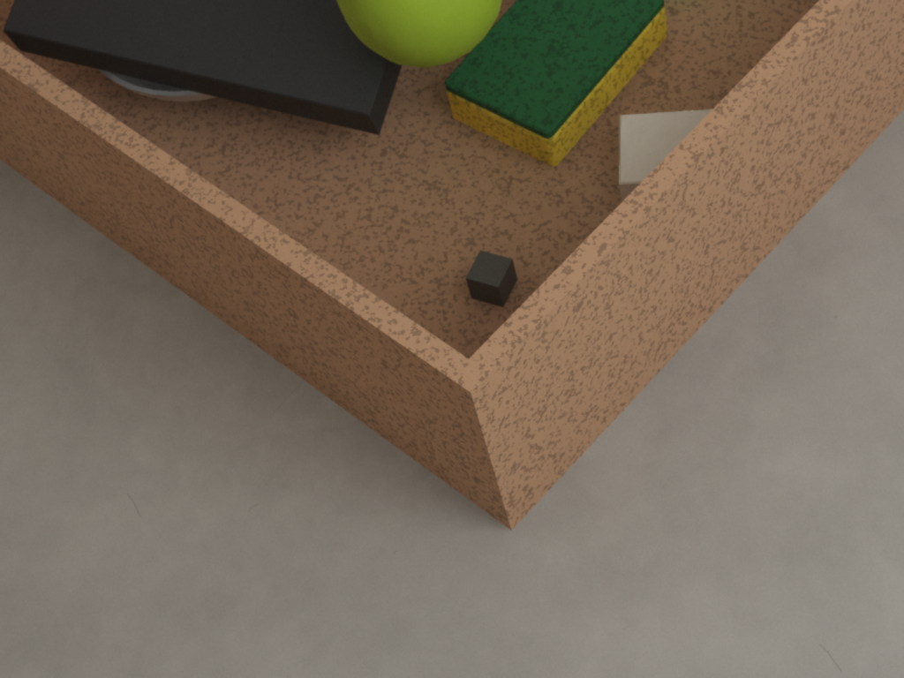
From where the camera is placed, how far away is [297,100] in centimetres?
104.2

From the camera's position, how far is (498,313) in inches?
39.89

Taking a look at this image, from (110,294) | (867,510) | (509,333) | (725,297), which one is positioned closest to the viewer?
(509,333)

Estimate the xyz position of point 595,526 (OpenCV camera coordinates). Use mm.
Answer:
(65, 85, 943)

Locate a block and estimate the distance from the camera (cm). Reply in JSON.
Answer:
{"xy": [492, 278], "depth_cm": 100.4}

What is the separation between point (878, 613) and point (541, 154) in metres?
0.298

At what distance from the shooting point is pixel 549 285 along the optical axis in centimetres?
87.4

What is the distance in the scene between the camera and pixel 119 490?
0.996 metres

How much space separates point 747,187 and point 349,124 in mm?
218

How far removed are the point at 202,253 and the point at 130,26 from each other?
0.511ft

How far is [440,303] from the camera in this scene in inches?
40.26

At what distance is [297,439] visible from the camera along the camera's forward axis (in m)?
0.996

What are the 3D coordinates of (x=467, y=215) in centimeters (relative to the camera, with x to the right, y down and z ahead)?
(0.8, -6.2, 105.0)

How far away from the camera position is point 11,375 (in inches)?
41.14

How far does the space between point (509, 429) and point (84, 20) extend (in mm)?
345

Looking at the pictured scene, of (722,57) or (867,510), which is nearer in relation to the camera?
(867,510)

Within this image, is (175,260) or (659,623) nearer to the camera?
(659,623)

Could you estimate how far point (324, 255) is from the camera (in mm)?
1051
